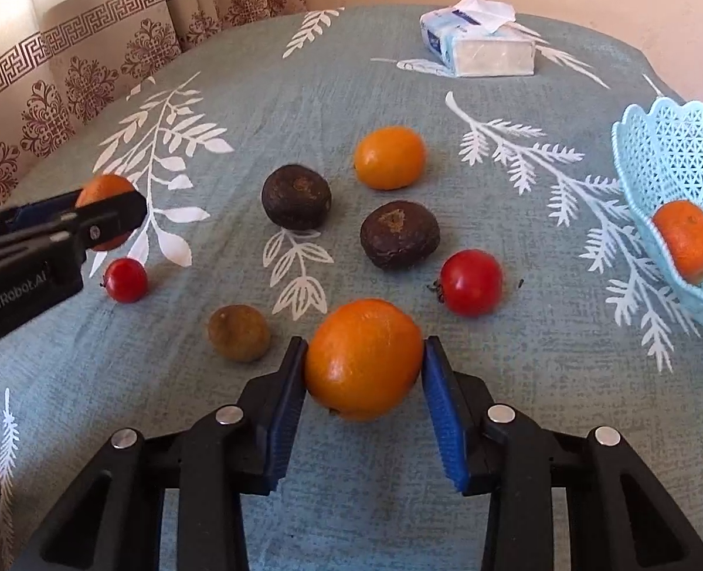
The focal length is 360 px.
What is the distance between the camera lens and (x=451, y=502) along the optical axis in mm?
109

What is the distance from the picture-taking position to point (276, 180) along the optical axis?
0.195 meters

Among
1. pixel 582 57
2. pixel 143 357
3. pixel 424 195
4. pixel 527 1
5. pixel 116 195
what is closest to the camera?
pixel 116 195

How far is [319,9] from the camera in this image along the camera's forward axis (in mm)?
927

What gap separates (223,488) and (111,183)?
0.153 metres

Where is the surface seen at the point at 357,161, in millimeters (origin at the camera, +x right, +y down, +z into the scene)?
(3, -74, 206)

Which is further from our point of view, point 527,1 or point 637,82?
point 527,1

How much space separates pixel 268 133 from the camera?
281mm

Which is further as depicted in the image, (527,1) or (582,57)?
(527,1)

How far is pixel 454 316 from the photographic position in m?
0.159

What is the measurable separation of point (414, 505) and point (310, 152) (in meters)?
0.234

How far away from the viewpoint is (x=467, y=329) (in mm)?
154

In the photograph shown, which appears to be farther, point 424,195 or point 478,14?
point 478,14

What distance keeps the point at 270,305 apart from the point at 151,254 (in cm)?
10.3

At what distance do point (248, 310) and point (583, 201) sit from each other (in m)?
0.203

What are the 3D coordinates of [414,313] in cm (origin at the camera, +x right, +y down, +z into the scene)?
(2.9, 1.3, 16.3)

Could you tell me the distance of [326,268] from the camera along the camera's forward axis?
7.31 inches

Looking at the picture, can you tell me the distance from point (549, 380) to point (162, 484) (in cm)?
14.2

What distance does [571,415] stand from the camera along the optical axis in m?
0.121

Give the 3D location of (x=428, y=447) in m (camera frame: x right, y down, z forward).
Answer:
(0.028, 0.062, 0.125)

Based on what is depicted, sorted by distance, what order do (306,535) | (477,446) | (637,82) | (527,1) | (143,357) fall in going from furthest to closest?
(527,1) → (637,82) → (143,357) → (306,535) → (477,446)

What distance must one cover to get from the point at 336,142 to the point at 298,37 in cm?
31.3

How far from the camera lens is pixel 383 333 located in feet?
0.362
